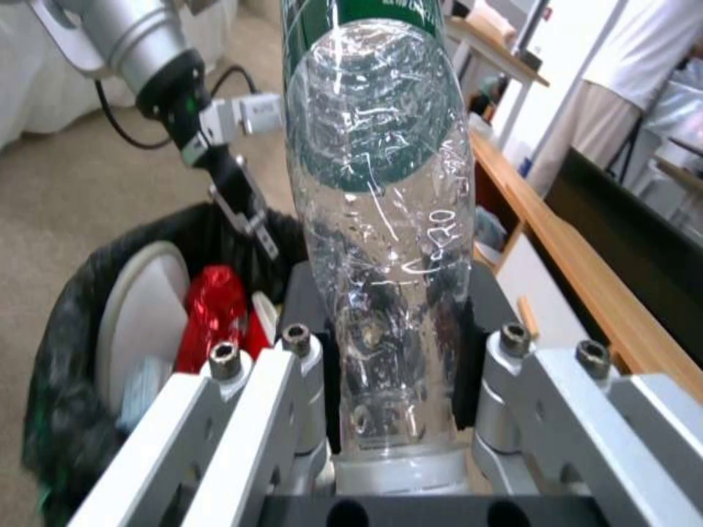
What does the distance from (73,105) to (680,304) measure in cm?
161.0

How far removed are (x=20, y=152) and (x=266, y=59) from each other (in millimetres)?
1803

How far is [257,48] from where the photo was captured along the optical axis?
2582 millimetres

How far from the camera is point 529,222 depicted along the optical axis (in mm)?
1083

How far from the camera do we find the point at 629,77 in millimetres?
1686

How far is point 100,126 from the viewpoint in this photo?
41.43 inches

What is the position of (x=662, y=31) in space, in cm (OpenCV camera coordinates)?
(139.6, -78.1, 160.9)

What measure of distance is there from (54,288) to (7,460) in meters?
0.267

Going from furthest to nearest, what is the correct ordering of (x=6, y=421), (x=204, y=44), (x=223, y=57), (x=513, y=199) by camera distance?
(x=223, y=57), (x=204, y=44), (x=513, y=199), (x=6, y=421)

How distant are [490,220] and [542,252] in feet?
1.489

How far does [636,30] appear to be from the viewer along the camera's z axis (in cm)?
165.9

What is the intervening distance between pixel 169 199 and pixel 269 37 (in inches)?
94.60

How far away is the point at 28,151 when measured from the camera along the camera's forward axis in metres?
0.853

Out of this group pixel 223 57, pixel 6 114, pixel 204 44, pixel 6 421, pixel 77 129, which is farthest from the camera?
pixel 223 57

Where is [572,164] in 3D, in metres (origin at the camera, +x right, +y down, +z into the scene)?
(0.877, -0.295, 1.419)

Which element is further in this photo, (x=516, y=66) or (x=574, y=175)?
(x=516, y=66)

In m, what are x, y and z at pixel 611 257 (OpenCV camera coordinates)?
(0.824, -0.013, 1.129)

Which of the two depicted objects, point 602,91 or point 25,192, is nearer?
point 25,192

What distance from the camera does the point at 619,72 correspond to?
5.598 ft

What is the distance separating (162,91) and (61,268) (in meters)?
0.515

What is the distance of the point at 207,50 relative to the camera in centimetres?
167.6

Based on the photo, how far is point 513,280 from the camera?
3.494 feet

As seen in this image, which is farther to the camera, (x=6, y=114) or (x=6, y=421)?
(x=6, y=114)
